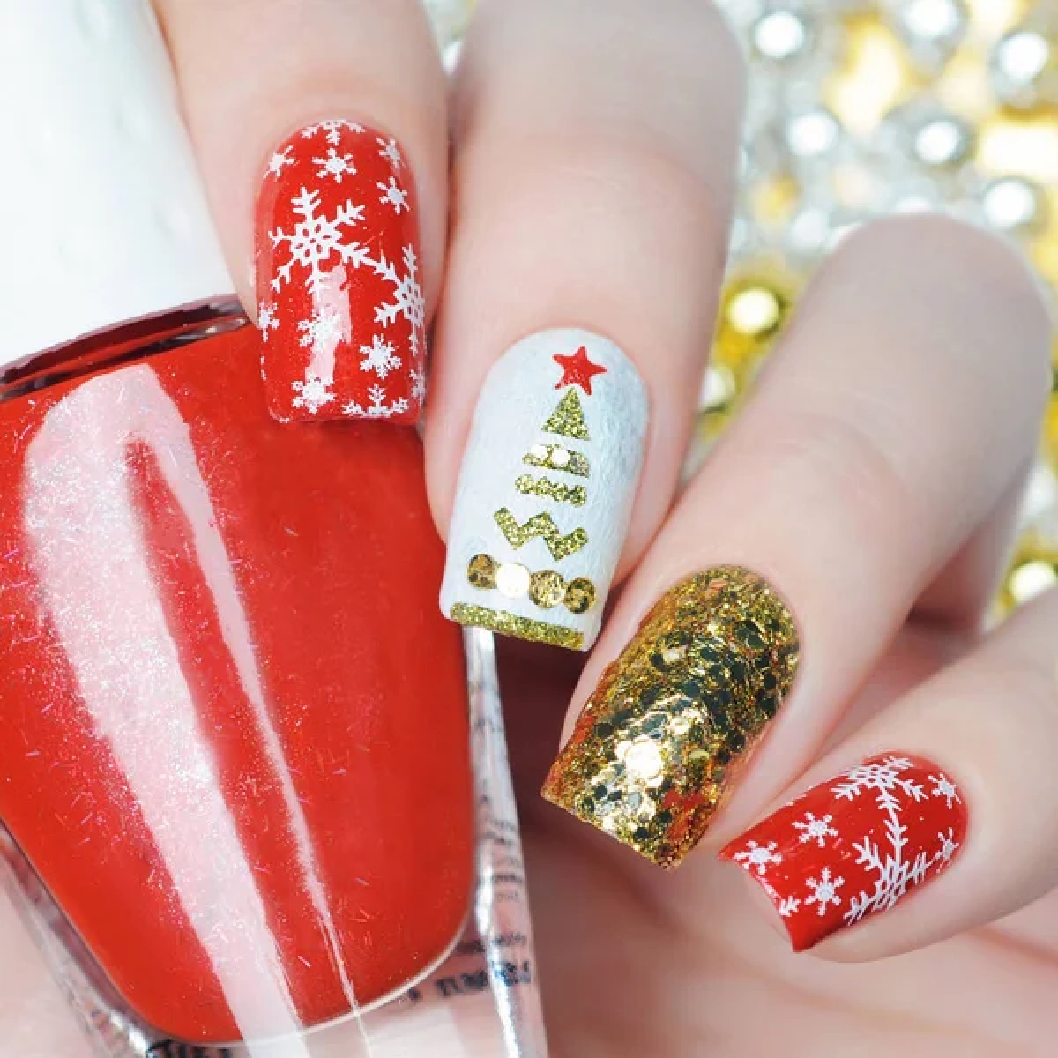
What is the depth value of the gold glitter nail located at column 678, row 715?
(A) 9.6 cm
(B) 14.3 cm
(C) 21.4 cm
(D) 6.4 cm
(A) 9.6 cm
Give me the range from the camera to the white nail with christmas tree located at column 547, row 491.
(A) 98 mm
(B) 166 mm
(A) 98 mm
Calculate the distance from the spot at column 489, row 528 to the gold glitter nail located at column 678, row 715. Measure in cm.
1.4 cm
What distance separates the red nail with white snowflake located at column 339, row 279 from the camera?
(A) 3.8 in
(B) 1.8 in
(A) 3.8 in
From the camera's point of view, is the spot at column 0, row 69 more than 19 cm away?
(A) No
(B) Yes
(A) No
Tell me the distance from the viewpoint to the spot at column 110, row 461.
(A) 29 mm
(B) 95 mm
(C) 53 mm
(B) 95 mm
